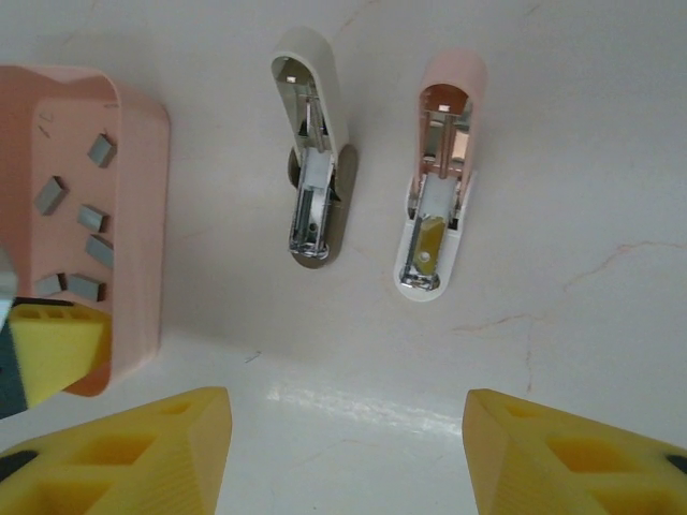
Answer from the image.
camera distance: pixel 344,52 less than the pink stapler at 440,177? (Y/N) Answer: N
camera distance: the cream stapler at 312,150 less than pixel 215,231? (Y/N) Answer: Y
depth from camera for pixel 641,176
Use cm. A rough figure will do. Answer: approx. 18 centimeters
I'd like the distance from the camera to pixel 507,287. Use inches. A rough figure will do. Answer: approx. 8 inches
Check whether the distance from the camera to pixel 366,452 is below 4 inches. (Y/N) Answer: N
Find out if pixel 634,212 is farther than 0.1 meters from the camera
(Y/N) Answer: Y
